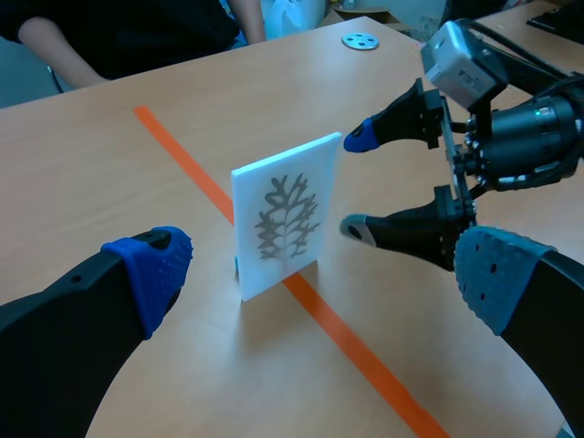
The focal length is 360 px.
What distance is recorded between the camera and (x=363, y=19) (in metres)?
0.796

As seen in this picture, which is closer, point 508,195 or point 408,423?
point 408,423

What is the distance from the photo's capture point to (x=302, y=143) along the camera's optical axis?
0.493 metres

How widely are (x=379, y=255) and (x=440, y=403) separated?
14.8 cm

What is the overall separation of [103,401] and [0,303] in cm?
14.0

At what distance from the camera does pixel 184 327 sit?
1.033 ft

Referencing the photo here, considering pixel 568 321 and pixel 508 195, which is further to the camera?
pixel 508 195

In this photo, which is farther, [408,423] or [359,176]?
[359,176]

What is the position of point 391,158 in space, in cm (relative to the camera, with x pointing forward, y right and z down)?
(48.8, 13.0, -9.2)

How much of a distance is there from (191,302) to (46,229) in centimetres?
18.2

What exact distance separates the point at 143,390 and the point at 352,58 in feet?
2.077

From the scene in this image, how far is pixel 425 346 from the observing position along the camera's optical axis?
12.55 inches

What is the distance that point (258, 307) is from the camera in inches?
13.03

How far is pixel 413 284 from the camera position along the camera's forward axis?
360 millimetres

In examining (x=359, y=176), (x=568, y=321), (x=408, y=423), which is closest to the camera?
(x=568, y=321)

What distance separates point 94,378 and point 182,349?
239mm

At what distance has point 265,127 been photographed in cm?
51.0

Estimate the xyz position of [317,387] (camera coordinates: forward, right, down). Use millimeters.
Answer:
(290, 18, 131)

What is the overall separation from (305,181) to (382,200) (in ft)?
0.629

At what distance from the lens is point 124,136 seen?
47.5cm

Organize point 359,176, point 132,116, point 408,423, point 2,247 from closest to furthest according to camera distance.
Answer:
point 408,423, point 2,247, point 359,176, point 132,116

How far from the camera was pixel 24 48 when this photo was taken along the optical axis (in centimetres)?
86.0

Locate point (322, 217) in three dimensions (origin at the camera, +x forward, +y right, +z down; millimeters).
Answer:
(321, 24, -7)
